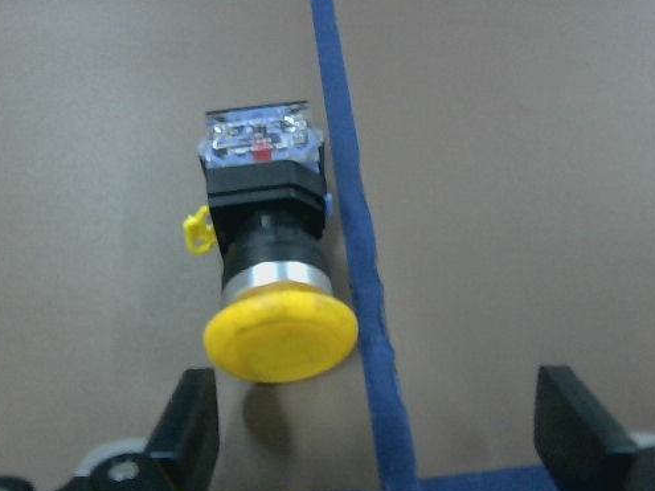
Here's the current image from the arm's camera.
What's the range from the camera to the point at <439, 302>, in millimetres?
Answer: Approximately 185 mm.
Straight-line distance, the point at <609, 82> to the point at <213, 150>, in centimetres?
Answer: Estimated: 15.6 cm.
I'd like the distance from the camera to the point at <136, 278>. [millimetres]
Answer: Roughly 192 mm.
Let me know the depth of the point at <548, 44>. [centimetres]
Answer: Close to 24.9 cm.
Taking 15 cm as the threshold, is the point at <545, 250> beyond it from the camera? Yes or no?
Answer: Yes
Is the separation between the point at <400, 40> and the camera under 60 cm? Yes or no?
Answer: Yes
